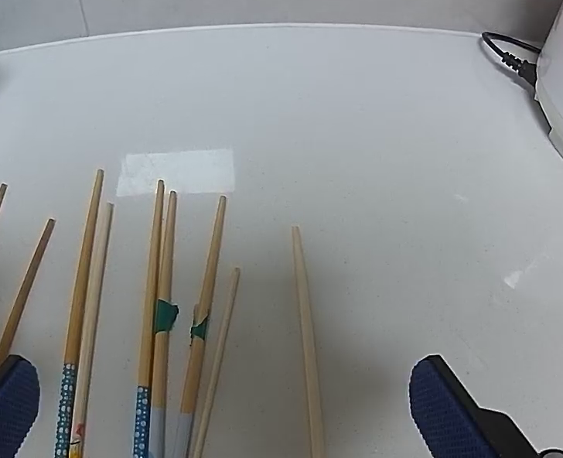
the point at <122, 378> camera range (inches) = 11.0
depth to the point at <261, 316> (inches) = 12.2
the point at <104, 444> or the point at <221, 93> nearer camera = point at <104, 444>
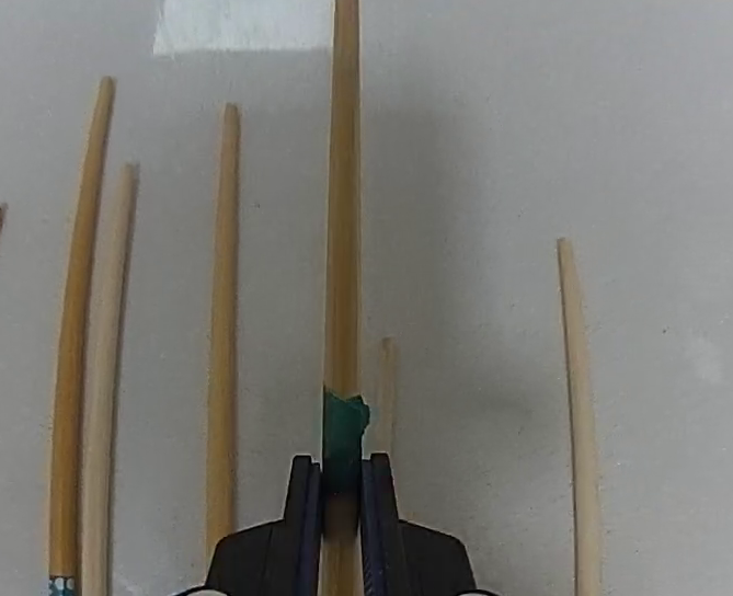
the point at <192, 30> camera range (inches) = 8.8
depth to the point at <651, 81> (inches) = 9.1
the point at <496, 468> or the point at <18, 39> nearer camera = point at <496, 468>
